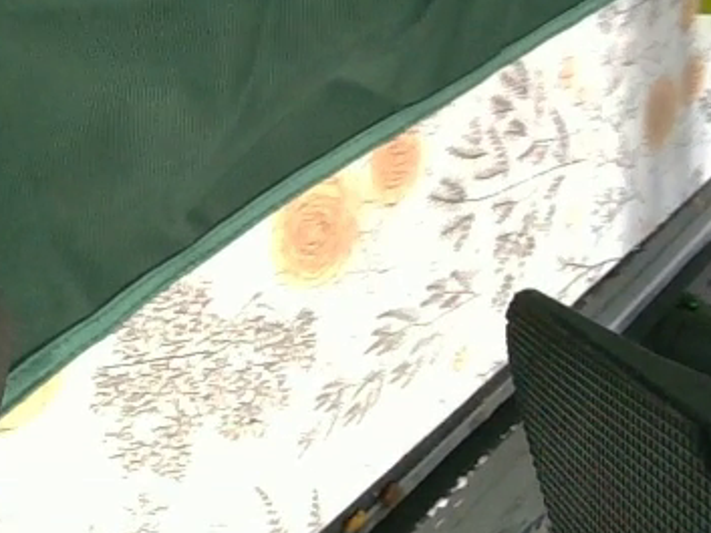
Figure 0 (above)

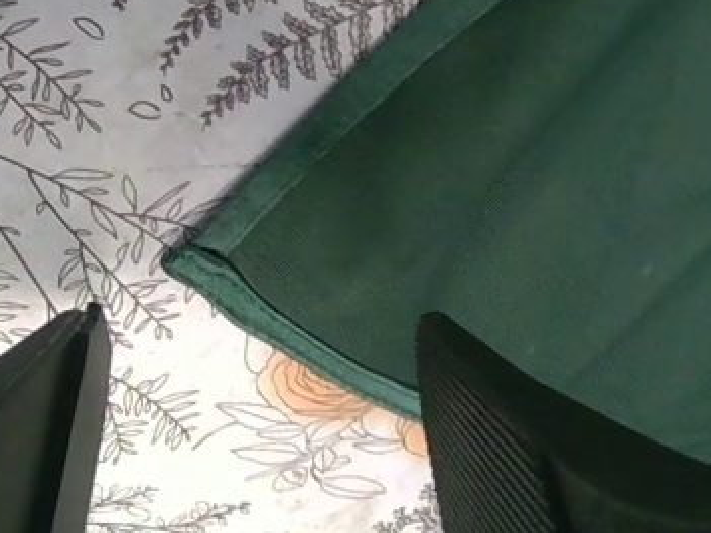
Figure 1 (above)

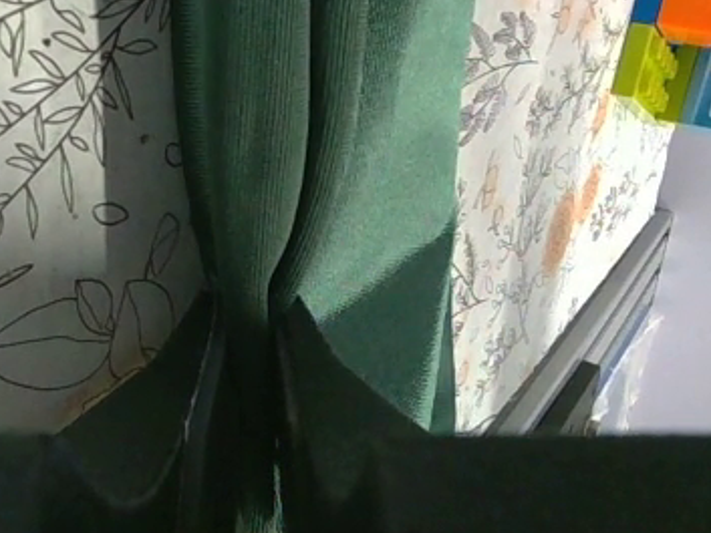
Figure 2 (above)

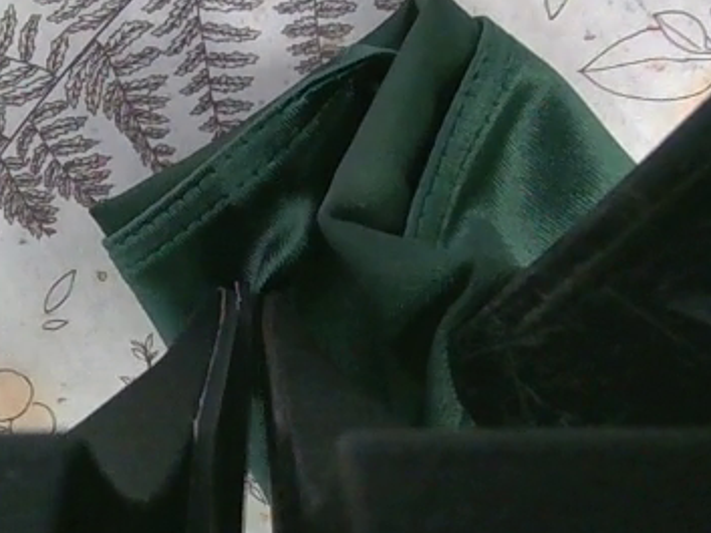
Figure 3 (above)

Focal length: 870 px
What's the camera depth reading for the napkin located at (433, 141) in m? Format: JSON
{"value_m": 0.152}

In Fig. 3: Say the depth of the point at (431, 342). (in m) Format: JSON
{"value_m": 0.139}

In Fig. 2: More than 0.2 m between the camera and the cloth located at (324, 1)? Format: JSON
{"value": false}

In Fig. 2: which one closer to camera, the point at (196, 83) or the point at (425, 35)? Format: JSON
{"value": "point at (196, 83)"}

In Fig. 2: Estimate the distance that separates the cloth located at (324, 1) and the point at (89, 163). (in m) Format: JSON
{"value_m": 0.042}

